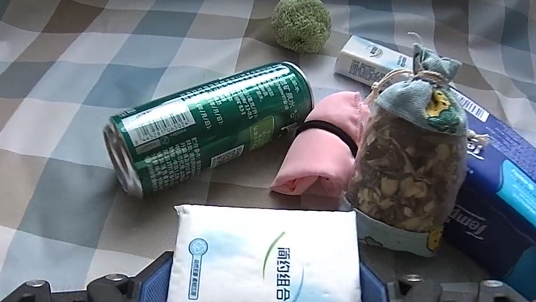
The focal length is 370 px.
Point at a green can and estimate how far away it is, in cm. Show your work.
Position in the image: (210, 133)
Edge pixels: (196, 86), (225, 162)
Size in the image = √((225 - 196)² + (162 - 86)²) = 81 px
Actual size ≈ 5.3 cm
Distance from the camera = focal length × actual size / size in the image = 370 × 5.3 / 81 = 24.2 cm
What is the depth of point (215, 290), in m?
0.116
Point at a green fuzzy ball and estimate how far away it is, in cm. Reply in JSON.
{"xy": [302, 23], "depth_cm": 33.5}
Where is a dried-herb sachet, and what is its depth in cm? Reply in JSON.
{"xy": [411, 158], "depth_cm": 19.2}
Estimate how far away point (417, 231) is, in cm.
20.8
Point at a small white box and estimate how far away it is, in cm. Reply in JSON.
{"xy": [367, 63], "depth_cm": 33.2}
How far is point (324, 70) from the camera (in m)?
0.355
